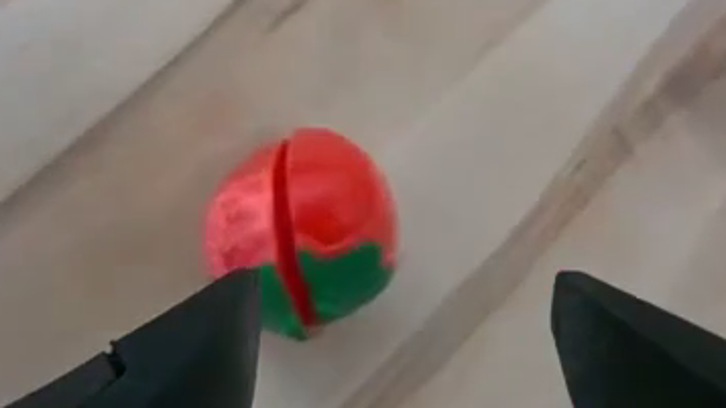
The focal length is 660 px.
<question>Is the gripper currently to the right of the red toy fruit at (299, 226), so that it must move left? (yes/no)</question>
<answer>Yes</answer>
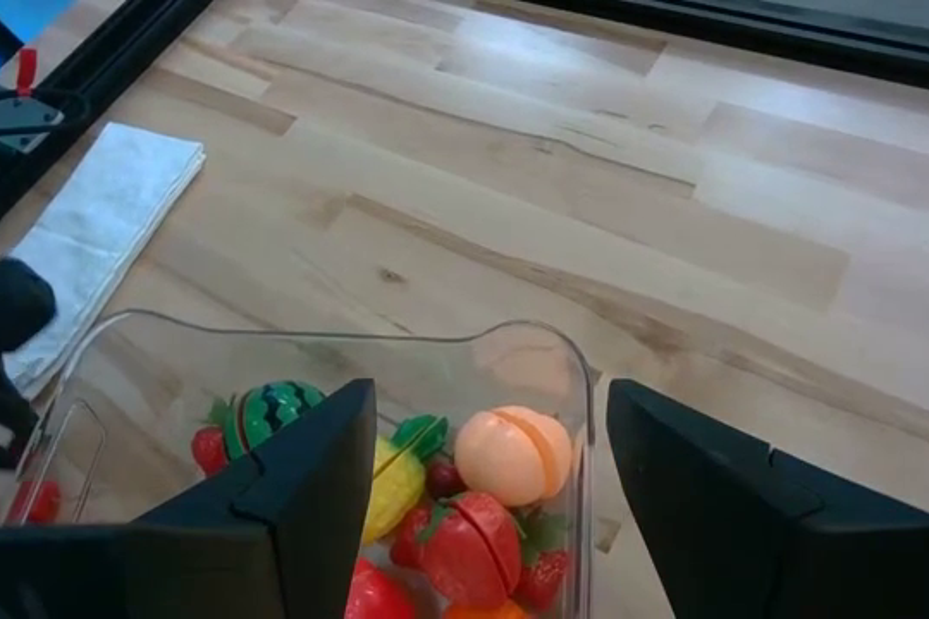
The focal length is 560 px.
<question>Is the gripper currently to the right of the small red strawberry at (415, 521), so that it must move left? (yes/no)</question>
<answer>Yes</answer>
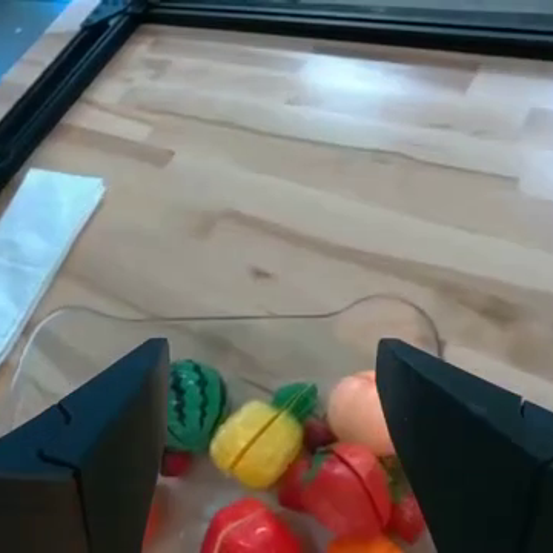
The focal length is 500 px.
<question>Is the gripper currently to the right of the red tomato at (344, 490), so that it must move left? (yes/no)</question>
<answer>No</answer>
